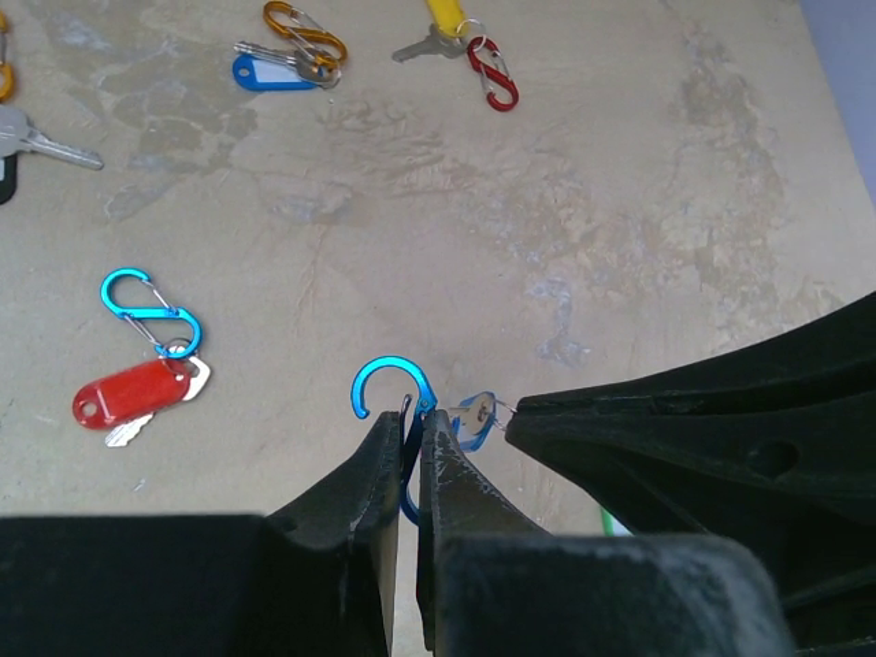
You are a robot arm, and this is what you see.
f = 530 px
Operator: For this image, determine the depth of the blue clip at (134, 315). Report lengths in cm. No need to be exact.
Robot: ~25 cm
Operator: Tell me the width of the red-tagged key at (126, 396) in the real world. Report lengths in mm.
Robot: ~22 mm
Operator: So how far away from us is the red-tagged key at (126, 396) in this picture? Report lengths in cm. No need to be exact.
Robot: ~24 cm
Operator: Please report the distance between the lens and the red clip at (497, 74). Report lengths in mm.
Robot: ~342 mm
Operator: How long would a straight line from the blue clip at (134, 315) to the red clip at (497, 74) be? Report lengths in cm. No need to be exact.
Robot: ~26 cm
